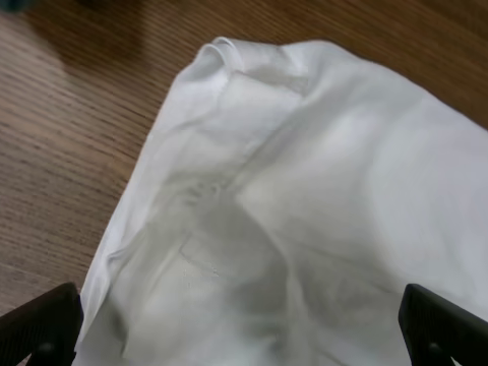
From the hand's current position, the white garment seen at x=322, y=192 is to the right.
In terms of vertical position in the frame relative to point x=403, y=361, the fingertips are further up.
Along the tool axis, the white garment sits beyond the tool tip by 65 millimeters.
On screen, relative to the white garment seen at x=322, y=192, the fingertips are lower.
